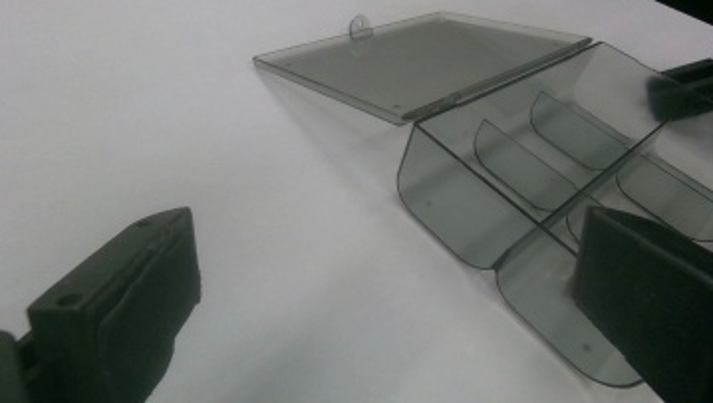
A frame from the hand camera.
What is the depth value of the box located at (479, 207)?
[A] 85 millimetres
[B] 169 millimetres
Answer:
[B] 169 millimetres
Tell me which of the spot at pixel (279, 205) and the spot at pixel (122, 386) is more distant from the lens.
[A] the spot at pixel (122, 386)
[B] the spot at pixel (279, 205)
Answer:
[B] the spot at pixel (279, 205)
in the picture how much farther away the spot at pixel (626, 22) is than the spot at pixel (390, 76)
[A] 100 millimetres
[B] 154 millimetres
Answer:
[B] 154 millimetres
